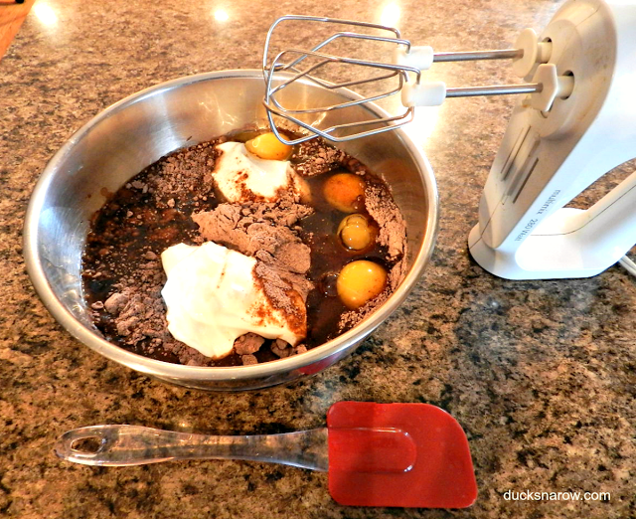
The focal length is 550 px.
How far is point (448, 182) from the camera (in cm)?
46.0
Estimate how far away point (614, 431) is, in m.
0.343
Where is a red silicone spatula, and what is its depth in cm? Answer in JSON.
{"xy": [339, 449], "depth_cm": 32.7}
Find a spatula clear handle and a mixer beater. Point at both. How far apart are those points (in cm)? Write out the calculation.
Spatula clear handle: pixel (190, 446), depth ≈ 32.6 cm
Mixer beater: pixel (402, 75), depth ≈ 31.9 cm
Offset across the image ≈ 25.2 cm
Depth offset = 32.6 − 31.9 = 0.7 cm
Total distance = √(offset across the image² + depth offset²) = √(25.2² + 0.7²) = 25.2 cm
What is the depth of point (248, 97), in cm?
47.3
